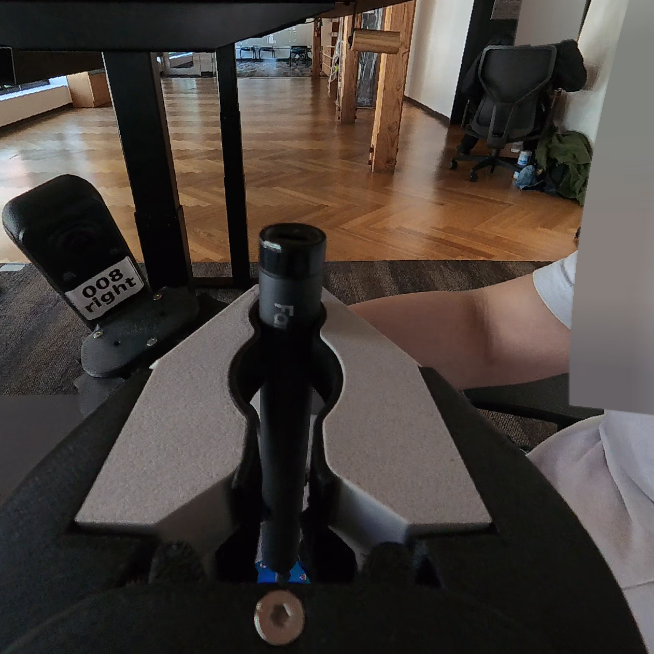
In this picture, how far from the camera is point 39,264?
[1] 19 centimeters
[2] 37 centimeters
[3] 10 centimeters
[1] 19 centimeters
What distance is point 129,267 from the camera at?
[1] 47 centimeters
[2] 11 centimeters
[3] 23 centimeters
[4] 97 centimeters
[3] 23 centimeters
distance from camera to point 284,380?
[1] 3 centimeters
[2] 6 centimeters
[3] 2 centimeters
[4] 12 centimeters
[4] 12 centimeters
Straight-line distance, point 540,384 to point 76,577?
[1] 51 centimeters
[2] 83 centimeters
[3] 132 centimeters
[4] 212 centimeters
[1] 51 centimeters
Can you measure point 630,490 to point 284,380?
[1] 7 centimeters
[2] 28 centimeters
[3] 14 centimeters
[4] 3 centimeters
[2] 28 centimeters
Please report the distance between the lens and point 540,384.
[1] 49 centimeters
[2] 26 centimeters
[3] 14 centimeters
[1] 49 centimeters
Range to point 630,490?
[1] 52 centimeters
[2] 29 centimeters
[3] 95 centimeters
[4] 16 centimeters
[2] 29 centimeters
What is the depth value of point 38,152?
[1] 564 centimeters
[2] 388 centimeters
[2] 388 centimeters
